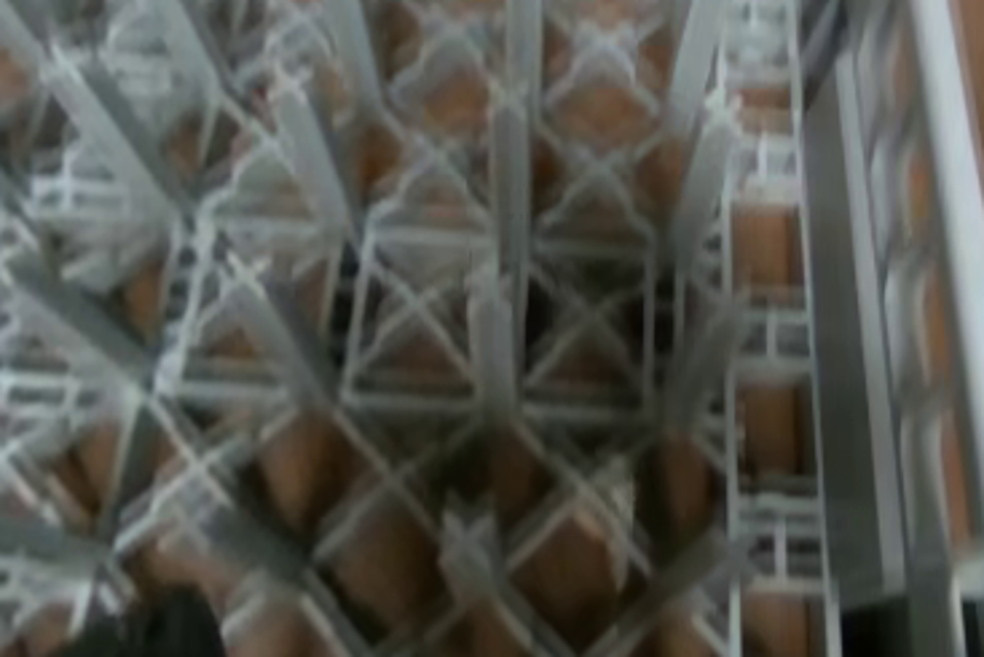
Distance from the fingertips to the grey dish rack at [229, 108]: 26 cm.
